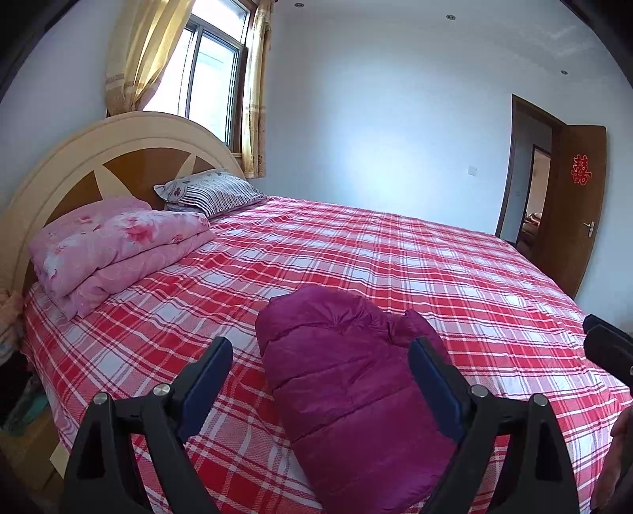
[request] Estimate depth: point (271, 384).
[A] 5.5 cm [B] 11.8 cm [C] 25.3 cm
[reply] [C] 25.3 cm
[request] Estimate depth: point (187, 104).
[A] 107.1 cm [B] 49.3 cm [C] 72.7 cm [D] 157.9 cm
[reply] [A] 107.1 cm
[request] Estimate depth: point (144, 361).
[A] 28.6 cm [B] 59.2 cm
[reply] [A] 28.6 cm
